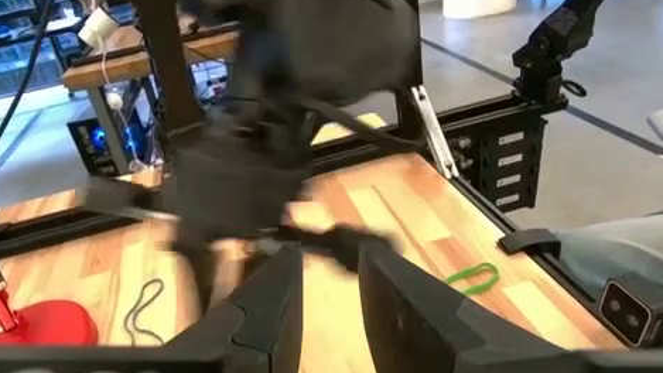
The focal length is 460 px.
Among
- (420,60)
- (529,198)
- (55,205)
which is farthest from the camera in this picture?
(529,198)

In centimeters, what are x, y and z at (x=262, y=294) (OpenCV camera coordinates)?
(-1.2, 1.8, 7.6)

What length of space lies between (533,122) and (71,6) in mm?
4559

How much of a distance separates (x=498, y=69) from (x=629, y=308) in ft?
11.142

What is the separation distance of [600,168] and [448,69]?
5.275 ft

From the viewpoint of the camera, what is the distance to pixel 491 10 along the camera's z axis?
4833 mm

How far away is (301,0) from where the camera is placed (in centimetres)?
19.8

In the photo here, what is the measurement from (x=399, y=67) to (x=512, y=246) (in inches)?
15.11

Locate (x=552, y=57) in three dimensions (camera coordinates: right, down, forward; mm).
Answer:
(354, -209, 765)

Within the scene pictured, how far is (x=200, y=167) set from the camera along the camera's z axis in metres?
0.216

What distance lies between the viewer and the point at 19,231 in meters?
0.702

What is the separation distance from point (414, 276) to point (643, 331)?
0.401 meters

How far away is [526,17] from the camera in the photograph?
4.678 meters

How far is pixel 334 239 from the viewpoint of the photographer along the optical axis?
25.6cm

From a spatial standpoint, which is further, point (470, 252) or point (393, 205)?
point (393, 205)

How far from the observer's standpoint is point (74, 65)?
1.901 metres

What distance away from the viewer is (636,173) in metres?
2.279

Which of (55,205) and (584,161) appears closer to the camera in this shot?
(55,205)

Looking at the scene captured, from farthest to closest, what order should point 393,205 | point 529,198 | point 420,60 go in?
point 529,198 → point 420,60 → point 393,205

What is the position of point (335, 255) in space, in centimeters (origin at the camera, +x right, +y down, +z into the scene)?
(0.2, 3.8, 25.5)

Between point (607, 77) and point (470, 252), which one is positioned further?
point (607, 77)

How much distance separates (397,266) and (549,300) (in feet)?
1.451

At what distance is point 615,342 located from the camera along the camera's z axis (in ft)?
1.383
